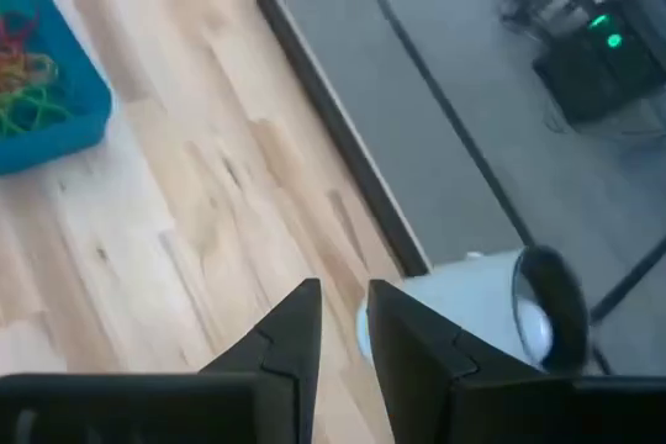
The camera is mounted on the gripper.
- the move, not forward, that aims the claw at the white cylindrical cup @ x=491, y=308?
[A] left 0.13 m; down 0.11 m [B] right 0.13 m; up 0.11 m [C] left 0.13 m; up 0.11 m [D] right 0.13 m; down 0.11 m
- D
- What's the approach-axis offset to the white cylindrical cup @ x=491, y=308 from the fingertips?
[A] 0.11 m [B] 0.24 m [C] 0.16 m
- C
